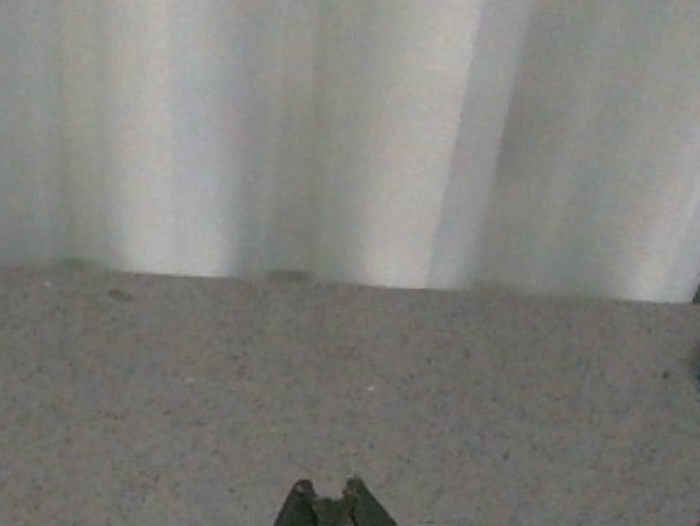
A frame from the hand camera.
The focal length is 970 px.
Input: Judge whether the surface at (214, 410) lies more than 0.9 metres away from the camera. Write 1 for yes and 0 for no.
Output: 0
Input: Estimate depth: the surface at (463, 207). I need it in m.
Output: The depth is 0.581 metres.
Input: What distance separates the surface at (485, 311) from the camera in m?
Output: 0.599 metres or so.
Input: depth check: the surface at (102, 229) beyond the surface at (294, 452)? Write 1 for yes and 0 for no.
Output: 1
